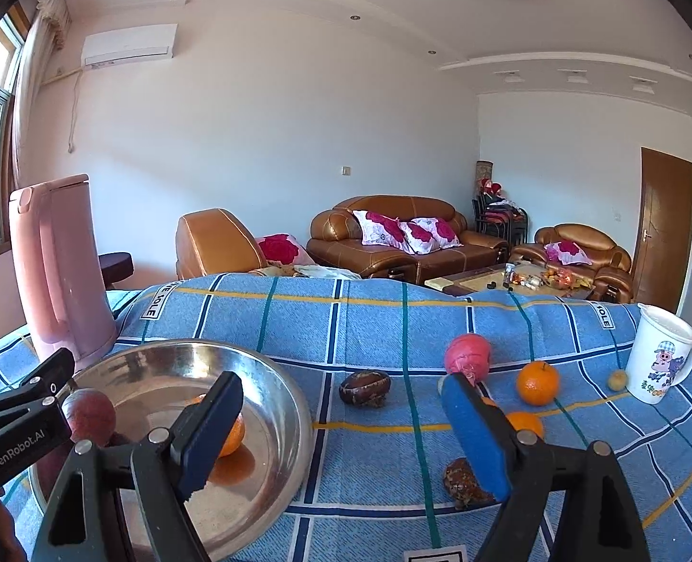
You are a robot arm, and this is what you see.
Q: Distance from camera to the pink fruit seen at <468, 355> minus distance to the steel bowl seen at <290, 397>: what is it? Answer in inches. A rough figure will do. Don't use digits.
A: two inches
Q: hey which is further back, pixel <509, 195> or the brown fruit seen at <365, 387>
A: pixel <509, 195>
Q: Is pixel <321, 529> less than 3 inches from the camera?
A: no
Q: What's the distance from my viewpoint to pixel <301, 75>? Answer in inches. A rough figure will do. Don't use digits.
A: eighty-eight inches
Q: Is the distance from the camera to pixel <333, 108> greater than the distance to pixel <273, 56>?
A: yes
